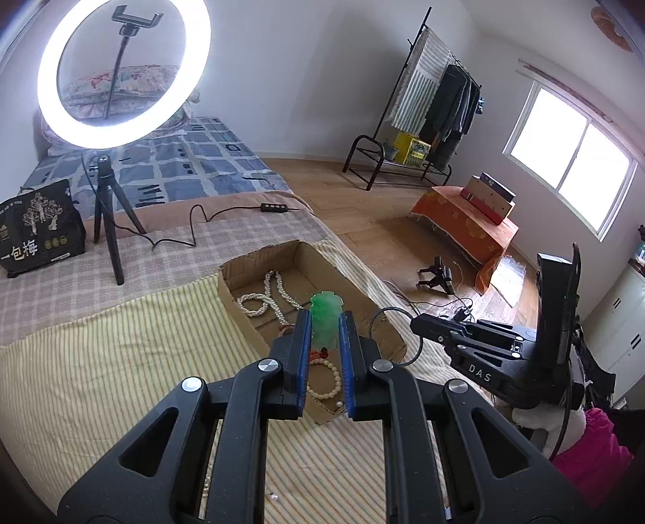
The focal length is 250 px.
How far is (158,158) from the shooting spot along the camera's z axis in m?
0.68

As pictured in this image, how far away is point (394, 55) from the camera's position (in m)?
1.64

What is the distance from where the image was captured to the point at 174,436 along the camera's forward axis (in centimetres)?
4.1

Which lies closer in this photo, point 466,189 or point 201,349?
point 201,349

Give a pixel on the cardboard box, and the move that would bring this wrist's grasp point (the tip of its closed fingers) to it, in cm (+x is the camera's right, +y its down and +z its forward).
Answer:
(258, 335), offset (-7.6, 6.0, 14.4)

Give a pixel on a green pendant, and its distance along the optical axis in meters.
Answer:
(325,319), 0.118 meters

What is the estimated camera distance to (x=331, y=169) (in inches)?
79.28

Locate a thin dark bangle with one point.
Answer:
(397,337)

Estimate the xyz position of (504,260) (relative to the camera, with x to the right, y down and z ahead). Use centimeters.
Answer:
(169.5, 5.9, 188.1)

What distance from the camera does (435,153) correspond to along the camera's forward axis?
219.4 centimetres

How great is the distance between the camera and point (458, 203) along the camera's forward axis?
59.55 inches

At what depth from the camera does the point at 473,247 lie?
1.42 meters

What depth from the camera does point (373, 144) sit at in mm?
2047

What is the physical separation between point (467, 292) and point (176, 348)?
1.43m

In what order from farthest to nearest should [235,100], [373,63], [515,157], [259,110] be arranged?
[515,157] > [373,63] > [259,110] > [235,100]

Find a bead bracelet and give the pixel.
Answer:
(325, 381)

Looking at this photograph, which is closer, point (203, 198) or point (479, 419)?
point (479, 419)

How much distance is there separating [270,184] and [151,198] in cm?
36.7

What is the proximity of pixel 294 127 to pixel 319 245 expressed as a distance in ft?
5.05

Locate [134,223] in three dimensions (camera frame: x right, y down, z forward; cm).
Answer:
(-35.8, -5.8, 36.8)

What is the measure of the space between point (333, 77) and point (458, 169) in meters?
2.13
